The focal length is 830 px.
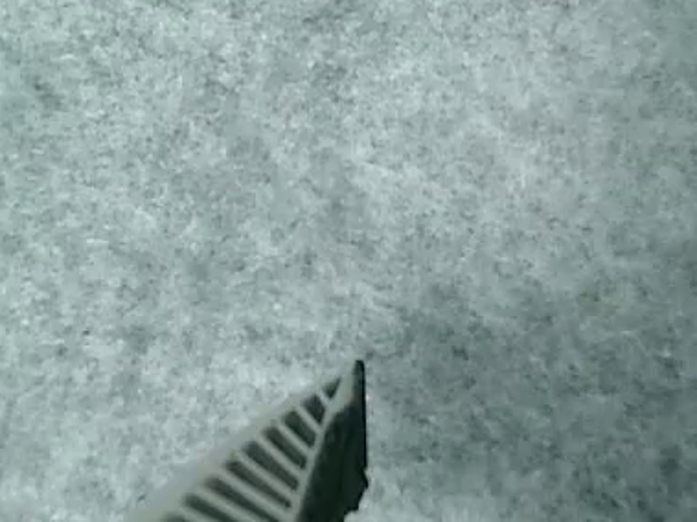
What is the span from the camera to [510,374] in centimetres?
14.4

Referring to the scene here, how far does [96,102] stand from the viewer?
0.15m

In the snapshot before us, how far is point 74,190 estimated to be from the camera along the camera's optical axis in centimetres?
15.4

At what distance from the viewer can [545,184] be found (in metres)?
0.15

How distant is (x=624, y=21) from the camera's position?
14.8 cm

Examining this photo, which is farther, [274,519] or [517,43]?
[517,43]

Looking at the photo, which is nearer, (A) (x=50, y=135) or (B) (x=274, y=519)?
(B) (x=274, y=519)

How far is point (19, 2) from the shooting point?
0.16 m

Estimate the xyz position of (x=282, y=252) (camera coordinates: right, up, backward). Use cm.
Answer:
(-1.2, 0.1, -15.0)

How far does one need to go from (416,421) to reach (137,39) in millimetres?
85

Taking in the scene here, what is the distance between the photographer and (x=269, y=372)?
0.486ft

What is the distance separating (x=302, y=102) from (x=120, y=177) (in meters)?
0.04

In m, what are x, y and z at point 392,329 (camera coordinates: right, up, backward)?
(0.008, -0.012, -0.147)

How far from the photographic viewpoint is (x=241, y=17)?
15.4cm

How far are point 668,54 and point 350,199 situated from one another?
6.4 centimetres

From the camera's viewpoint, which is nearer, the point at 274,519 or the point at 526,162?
the point at 274,519

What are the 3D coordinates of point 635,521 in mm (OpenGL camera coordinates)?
(49, -45, -140)

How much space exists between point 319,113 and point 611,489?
0.08m

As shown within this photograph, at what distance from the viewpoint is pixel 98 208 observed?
0.15 m

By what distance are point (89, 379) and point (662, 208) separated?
10.6 cm

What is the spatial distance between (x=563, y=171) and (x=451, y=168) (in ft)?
0.07
